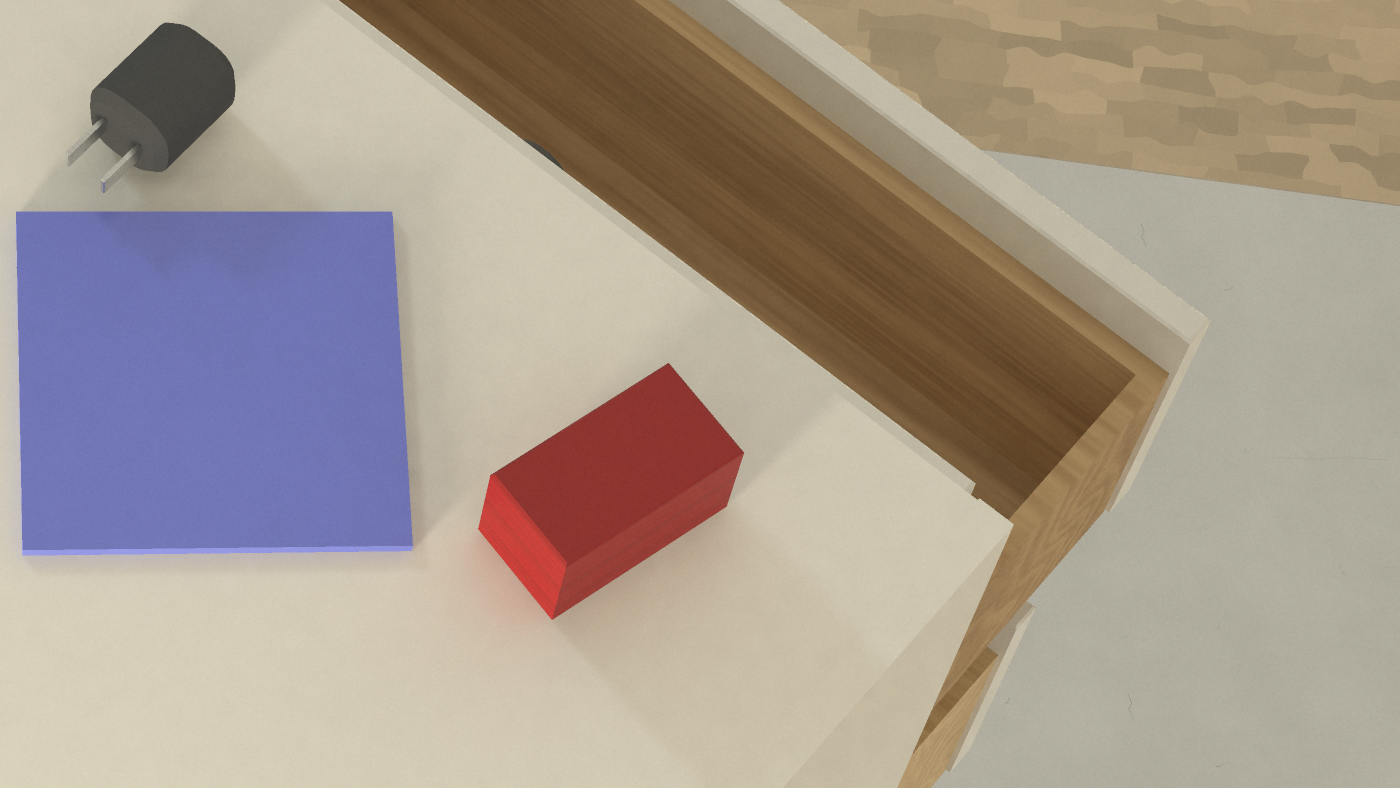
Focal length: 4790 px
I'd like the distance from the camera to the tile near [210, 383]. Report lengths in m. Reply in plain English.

From where the picture was taken, the tile near [210, 383] is about 1.31 meters away.

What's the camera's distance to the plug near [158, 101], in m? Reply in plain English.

Looking through the camera, the plug near [158, 101] is about 1.32 meters away.

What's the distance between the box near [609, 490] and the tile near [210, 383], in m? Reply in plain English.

From the box near [609, 490] to the tile near [210, 383] it is 0.12 meters.

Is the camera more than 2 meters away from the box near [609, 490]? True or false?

false

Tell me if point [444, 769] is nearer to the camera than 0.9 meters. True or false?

false

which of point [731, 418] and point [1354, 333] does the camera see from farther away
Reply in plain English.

In this photo, of point [731, 418] and point [1354, 333], the more distant one is point [1354, 333].

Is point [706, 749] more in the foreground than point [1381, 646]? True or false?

true

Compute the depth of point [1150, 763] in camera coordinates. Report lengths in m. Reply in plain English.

From where the picture was taken, point [1150, 763] is about 1.93 meters away.

